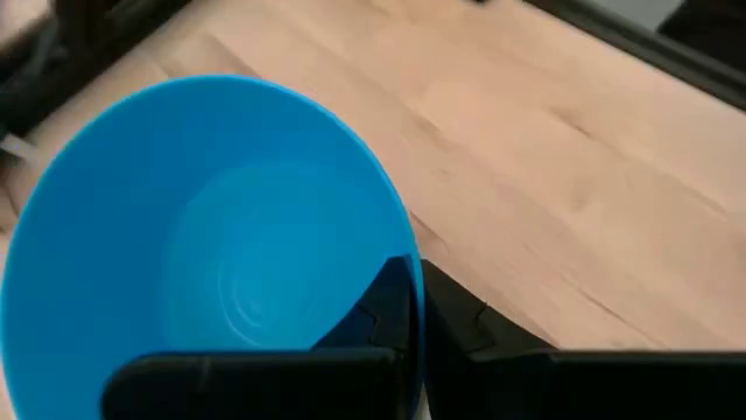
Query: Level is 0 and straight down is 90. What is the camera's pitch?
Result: Around 65°.
